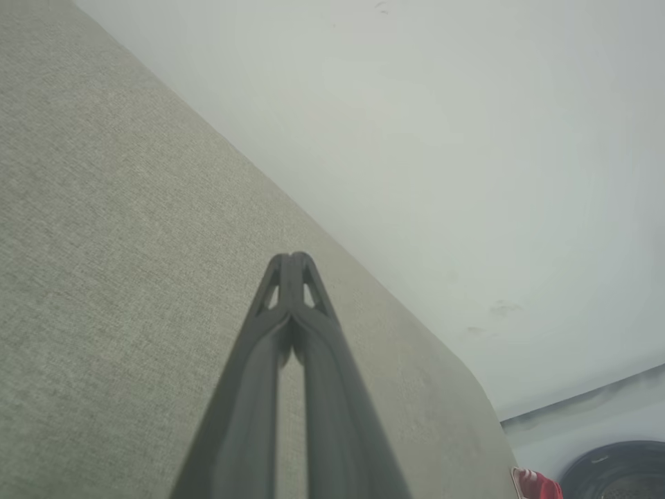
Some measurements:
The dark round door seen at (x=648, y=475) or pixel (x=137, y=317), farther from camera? dark round door seen at (x=648, y=475)
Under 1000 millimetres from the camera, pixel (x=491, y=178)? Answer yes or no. Yes.
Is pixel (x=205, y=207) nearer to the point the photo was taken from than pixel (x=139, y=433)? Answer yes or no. No.
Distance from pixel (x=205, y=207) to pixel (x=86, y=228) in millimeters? 106
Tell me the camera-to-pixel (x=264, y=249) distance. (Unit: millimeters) 318
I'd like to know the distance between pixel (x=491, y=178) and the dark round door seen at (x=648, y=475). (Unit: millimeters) 949
